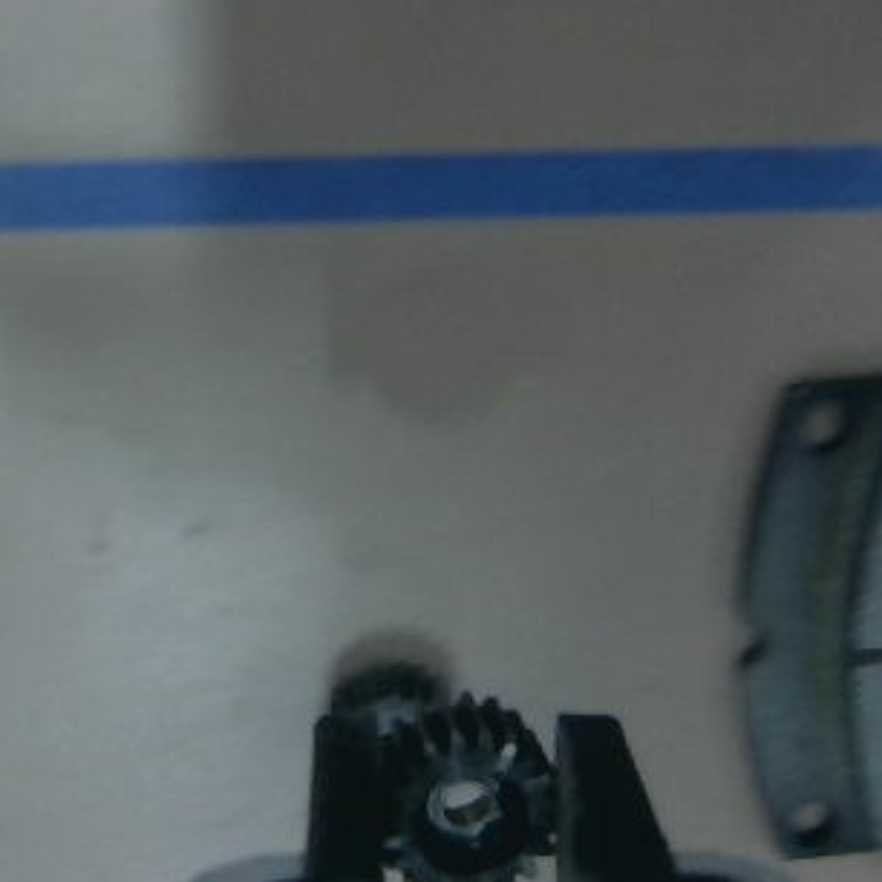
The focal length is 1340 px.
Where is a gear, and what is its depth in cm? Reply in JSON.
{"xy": [474, 776], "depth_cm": 14.4}
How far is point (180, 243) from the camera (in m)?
0.194
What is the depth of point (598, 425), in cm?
20.8
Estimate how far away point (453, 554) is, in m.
0.213
